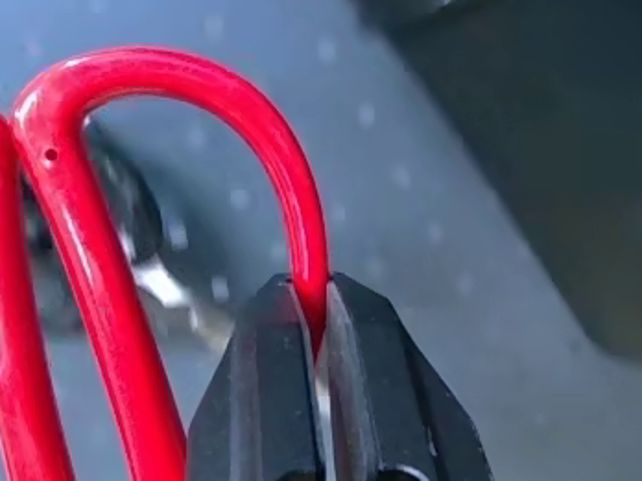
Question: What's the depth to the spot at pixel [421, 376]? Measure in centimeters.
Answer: 9.8 centimeters.

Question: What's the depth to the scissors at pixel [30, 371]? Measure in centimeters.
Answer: 10.9 centimeters.

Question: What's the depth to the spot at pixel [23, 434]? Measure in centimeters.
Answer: 10.8 centimeters.

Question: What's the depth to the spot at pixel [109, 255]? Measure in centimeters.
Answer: 11.5 centimeters.

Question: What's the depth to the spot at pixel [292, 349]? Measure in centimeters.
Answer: 10.6 centimeters.

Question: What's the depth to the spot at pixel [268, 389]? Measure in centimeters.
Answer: 9.7 centimeters.

